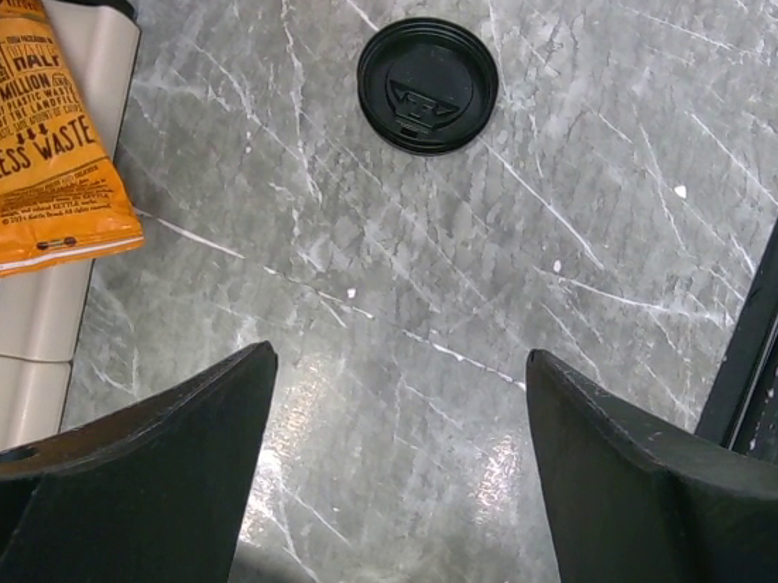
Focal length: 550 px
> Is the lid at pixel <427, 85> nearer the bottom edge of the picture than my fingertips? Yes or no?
no
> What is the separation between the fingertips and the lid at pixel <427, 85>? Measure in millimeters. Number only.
272
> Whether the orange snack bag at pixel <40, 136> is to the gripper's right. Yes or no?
no
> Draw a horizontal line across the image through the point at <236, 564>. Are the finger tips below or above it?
above
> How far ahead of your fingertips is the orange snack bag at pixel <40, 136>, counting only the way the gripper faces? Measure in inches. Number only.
7.3
